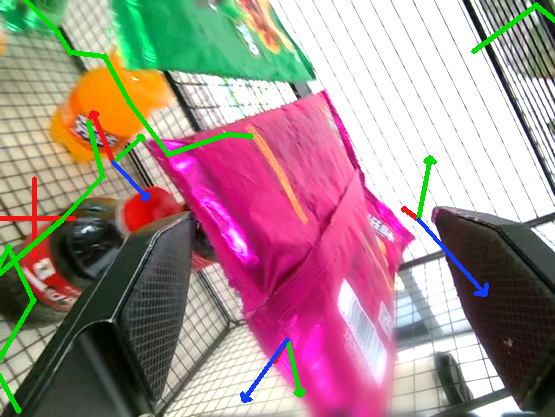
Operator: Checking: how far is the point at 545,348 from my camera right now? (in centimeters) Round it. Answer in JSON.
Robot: {"answer_cm": 6}
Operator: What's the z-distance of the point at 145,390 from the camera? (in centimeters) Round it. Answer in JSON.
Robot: {"answer_cm": 7}
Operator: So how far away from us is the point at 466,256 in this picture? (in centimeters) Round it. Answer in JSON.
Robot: {"answer_cm": 9}
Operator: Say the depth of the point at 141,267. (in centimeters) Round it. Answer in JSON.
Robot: {"answer_cm": 7}
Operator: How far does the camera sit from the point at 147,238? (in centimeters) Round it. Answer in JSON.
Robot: {"answer_cm": 8}
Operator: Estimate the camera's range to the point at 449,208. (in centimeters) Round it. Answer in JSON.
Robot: {"answer_cm": 10}
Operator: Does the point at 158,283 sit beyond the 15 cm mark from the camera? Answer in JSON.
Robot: {"answer": false}
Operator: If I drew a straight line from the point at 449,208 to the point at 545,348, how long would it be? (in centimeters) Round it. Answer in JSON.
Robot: {"answer_cm": 5}
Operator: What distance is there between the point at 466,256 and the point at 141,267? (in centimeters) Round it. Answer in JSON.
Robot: {"answer_cm": 8}
